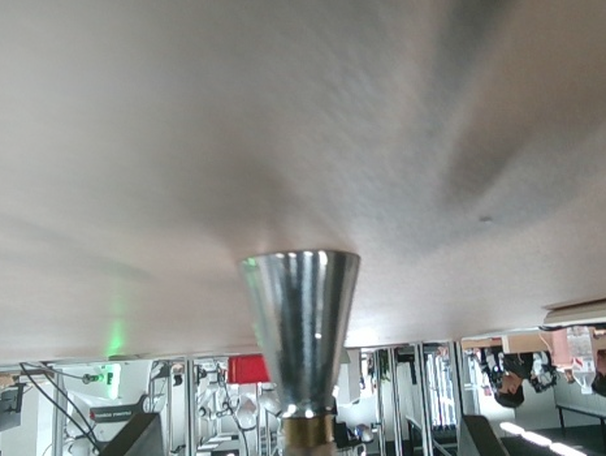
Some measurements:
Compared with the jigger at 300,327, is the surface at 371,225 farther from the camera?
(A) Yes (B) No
B
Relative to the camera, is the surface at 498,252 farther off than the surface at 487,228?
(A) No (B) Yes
B
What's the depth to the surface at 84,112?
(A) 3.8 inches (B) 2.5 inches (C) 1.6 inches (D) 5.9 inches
B
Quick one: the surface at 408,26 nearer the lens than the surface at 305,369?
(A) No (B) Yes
B
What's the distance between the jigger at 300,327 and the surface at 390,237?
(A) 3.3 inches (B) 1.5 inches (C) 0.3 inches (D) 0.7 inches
B
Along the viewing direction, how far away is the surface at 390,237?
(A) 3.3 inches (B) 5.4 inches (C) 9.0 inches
B
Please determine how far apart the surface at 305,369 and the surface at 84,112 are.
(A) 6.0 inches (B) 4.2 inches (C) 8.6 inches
B
